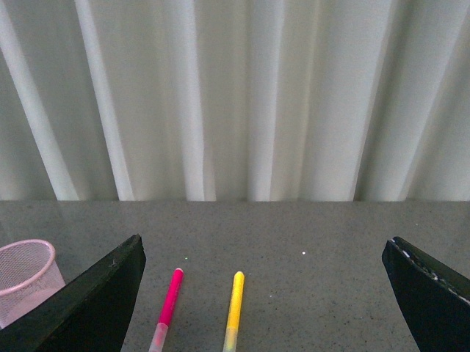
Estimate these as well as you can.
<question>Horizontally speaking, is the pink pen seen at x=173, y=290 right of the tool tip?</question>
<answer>no</answer>
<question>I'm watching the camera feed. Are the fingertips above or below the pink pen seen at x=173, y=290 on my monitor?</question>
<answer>above</answer>
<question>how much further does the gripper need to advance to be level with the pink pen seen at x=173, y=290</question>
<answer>20.8 cm</answer>
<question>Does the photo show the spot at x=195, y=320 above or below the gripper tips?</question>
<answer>below</answer>
